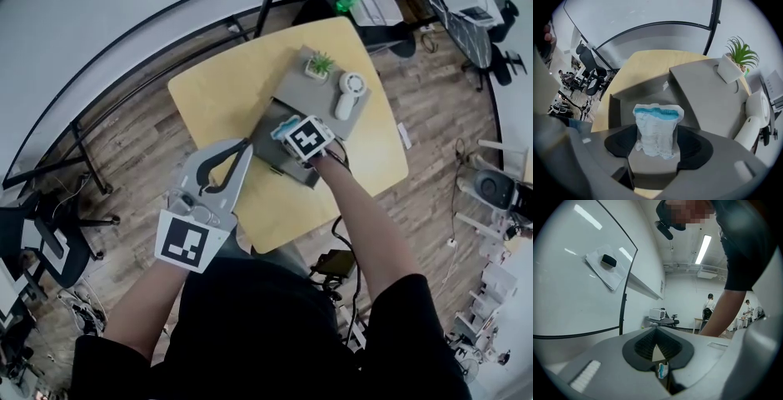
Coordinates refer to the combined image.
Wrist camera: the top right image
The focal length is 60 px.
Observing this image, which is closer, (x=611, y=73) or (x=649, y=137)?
(x=649, y=137)

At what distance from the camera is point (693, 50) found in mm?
517

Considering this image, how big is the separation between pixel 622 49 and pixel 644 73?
1073 millimetres

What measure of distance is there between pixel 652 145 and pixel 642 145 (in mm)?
17

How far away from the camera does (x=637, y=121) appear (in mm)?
81

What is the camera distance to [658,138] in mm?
73

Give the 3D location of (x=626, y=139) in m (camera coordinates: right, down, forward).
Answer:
(-0.041, 0.052, 0.060)

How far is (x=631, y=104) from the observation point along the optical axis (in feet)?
0.48

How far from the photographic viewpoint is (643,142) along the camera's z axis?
0.246ft

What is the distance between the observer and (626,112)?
0.467 ft

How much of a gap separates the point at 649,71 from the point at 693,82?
0.506 feet

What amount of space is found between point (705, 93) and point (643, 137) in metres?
0.12

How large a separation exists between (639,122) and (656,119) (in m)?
0.03

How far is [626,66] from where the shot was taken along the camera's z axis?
24.2 cm

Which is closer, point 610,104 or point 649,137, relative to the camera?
point 649,137

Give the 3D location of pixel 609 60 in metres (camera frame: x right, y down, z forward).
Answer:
(-1.204, -0.944, 1.036)

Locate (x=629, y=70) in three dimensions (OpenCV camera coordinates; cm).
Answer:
(-12.2, -12.2, 22.5)

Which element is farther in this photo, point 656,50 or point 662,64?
point 656,50

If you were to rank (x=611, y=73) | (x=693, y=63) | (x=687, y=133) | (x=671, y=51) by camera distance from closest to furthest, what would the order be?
1. (x=687, y=133)
2. (x=693, y=63)
3. (x=671, y=51)
4. (x=611, y=73)

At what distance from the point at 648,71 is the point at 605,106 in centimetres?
21.3

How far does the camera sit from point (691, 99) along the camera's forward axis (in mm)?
87

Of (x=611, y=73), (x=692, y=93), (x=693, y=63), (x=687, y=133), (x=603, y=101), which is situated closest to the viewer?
(x=687, y=133)

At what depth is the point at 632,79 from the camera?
200 mm
